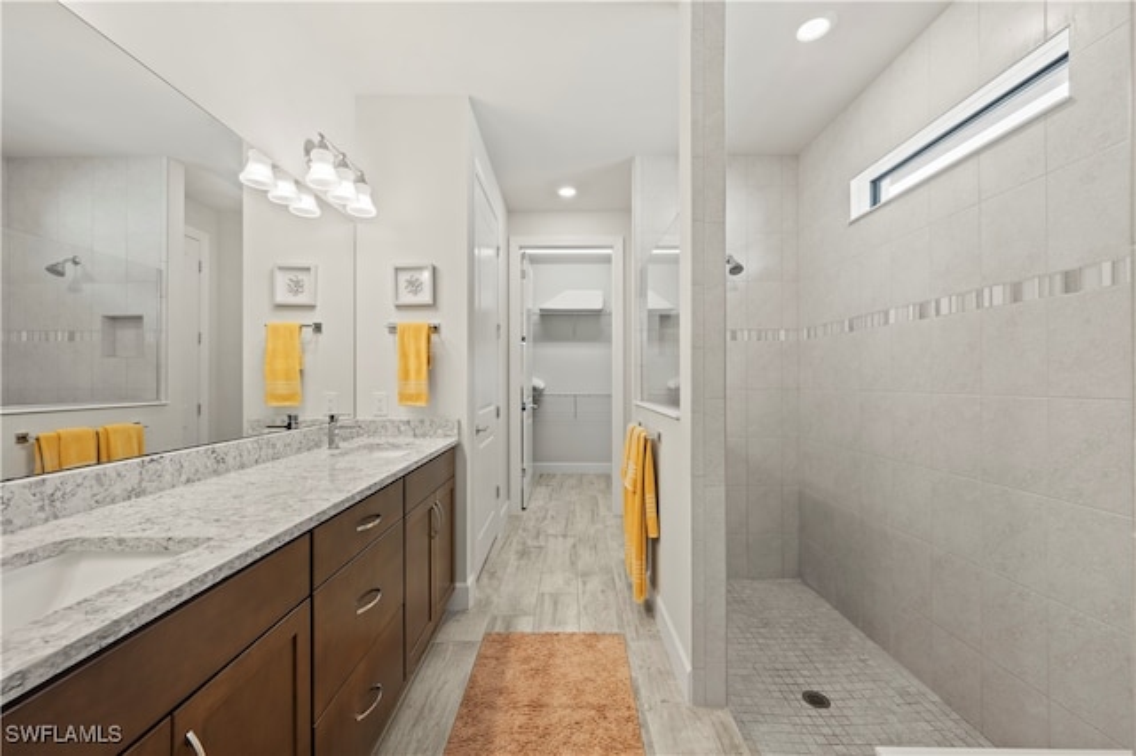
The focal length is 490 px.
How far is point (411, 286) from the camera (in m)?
2.48
